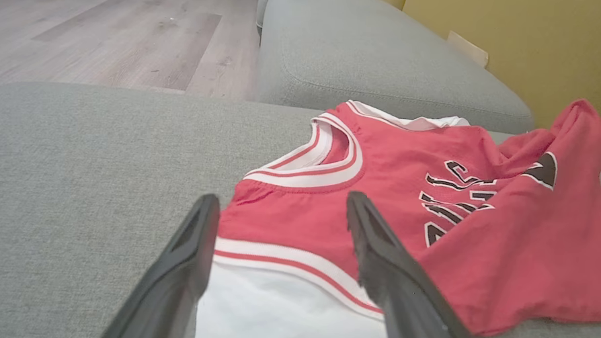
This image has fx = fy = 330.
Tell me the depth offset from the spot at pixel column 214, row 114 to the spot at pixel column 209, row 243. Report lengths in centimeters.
-27.1
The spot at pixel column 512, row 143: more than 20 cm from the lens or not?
yes
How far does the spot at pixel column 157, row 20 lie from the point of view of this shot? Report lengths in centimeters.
184.1
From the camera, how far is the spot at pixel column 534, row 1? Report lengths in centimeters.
79.6
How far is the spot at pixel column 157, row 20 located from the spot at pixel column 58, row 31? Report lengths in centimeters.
54.9
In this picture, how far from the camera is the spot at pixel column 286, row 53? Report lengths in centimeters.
69.0
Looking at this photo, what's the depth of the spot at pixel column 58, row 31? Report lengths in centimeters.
143.8
